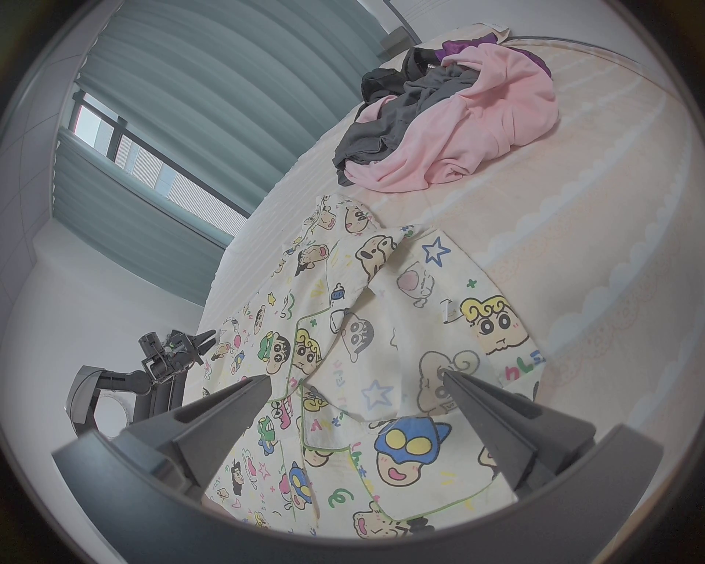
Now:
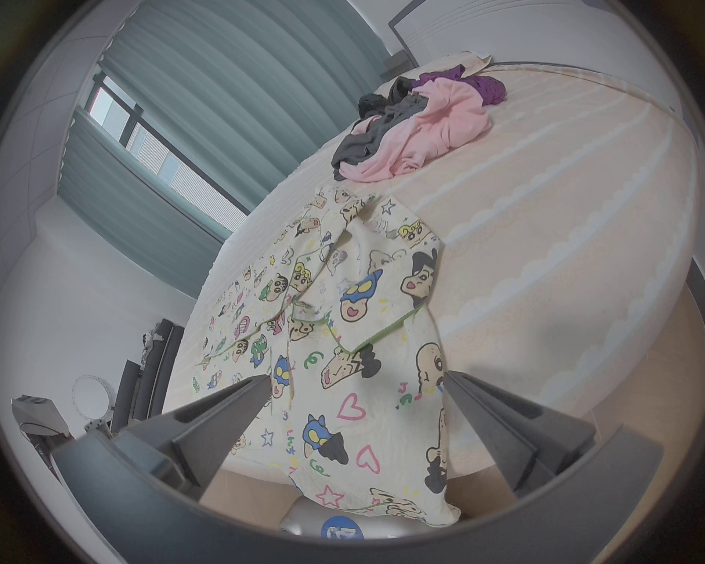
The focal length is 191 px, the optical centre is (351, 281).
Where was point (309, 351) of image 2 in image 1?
[332, 486]
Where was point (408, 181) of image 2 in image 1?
[459, 199]
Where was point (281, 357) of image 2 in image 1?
[295, 465]
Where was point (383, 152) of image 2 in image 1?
[412, 149]
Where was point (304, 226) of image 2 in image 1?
[307, 257]
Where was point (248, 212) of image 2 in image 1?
[247, 214]
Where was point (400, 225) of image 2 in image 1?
[462, 295]
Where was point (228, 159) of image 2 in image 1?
[221, 162]
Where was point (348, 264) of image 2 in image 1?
[377, 352]
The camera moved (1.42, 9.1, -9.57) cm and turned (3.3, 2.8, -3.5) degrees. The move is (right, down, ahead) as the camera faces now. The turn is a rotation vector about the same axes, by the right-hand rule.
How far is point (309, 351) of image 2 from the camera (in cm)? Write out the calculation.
Same point in image 1: (332, 486)
Lens distortion: too large to triangulate
Estimated depth ≈ 19.0 cm
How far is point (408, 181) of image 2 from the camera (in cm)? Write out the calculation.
Same point in image 1: (459, 199)
Lens distortion: too large to triangulate
Estimated depth ≈ 27.2 cm
